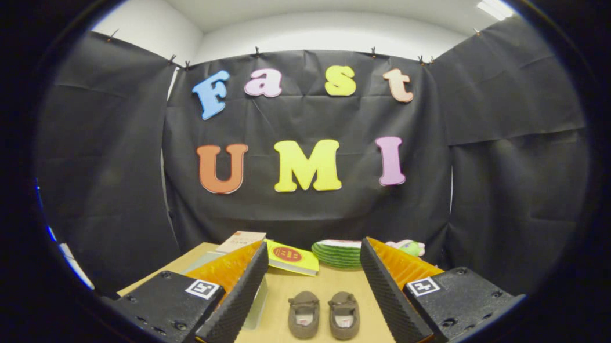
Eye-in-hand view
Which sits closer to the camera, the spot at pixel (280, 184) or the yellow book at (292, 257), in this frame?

the yellow book at (292, 257)

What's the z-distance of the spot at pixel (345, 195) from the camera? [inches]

39.9in

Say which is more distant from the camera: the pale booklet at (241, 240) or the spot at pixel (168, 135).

the spot at pixel (168, 135)

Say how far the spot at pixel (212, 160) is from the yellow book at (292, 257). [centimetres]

77.6cm

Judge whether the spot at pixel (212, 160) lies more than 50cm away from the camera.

yes

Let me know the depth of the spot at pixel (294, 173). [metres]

1.042m

